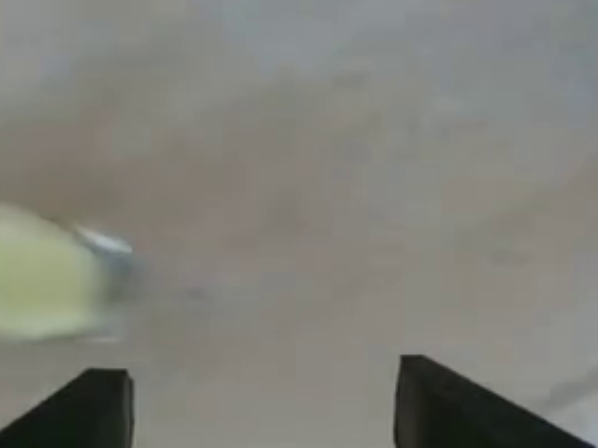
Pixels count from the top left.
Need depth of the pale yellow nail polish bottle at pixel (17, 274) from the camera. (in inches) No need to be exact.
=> That's 5 in.
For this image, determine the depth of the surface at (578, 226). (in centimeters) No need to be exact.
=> That's 17 cm.
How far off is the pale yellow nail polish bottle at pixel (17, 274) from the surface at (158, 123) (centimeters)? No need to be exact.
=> approx 4 cm
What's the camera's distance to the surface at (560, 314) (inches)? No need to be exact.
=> Close to 7 in.
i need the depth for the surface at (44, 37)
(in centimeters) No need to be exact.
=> 13 cm.
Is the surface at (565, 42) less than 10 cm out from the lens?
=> No.
